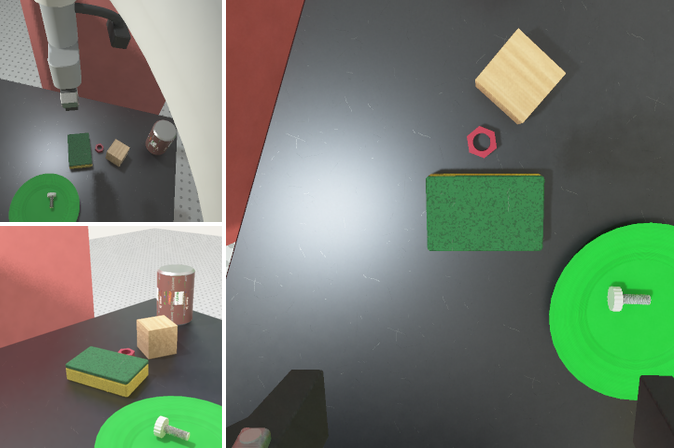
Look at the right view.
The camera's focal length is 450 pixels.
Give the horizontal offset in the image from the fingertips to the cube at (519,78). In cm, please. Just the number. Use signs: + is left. -2.9
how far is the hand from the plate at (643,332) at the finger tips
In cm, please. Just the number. 37.1
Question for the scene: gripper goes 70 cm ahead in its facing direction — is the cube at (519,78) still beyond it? no
